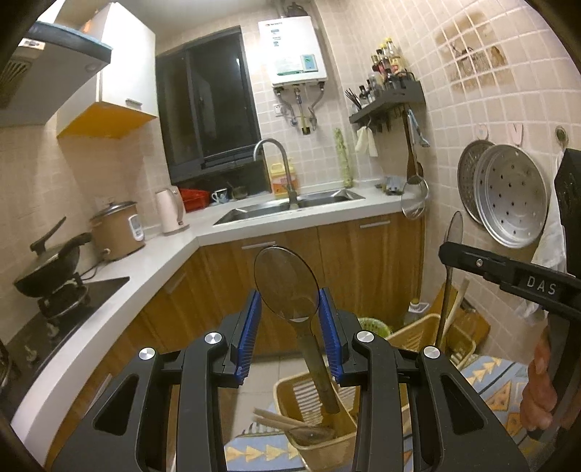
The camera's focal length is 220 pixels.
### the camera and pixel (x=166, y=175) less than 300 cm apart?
Yes.

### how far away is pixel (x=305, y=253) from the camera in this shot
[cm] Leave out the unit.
94.4

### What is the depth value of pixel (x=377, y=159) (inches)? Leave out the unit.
47.3

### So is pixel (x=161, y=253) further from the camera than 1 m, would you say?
No.

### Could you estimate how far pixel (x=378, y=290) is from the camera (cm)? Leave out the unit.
102.4

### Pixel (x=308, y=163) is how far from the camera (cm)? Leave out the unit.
137.1

